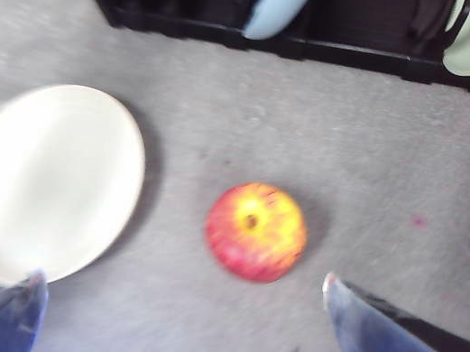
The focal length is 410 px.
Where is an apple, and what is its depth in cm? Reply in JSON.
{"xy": [256, 231], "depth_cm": 27.6}
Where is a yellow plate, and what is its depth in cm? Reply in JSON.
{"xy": [46, 182], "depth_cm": 40.9}
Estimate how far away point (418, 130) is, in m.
0.332
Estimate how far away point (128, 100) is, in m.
0.417
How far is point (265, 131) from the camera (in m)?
0.366
